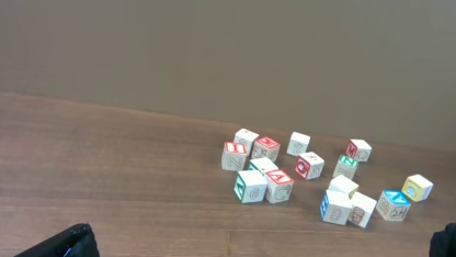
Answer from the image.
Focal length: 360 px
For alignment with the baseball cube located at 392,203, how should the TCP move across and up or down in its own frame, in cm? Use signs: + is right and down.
[16.6, 24.5]
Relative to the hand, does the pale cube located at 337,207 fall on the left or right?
right
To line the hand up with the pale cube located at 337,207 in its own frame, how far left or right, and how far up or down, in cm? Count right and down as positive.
[8.4, 22.5]
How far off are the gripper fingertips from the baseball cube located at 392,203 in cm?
42.7
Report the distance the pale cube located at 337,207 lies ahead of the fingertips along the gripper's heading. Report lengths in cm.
27.9
